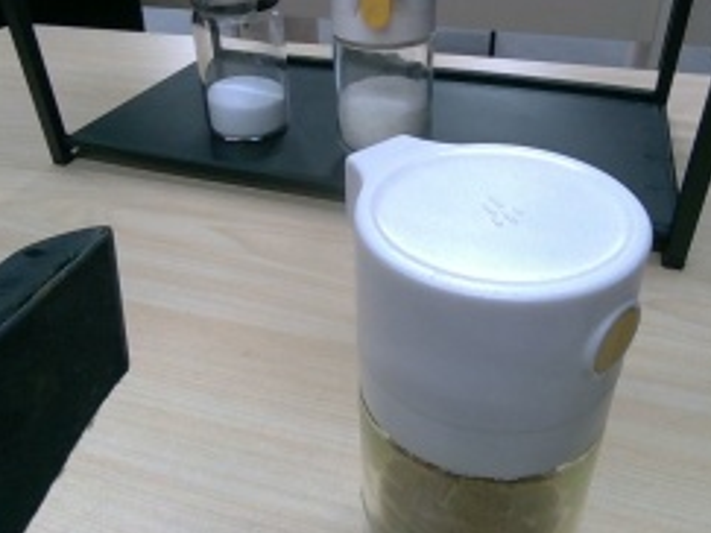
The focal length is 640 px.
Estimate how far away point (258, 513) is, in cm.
21.2
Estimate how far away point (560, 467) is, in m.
0.13
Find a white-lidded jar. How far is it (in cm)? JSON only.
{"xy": [501, 232], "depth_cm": 12.4}
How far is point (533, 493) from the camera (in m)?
0.13
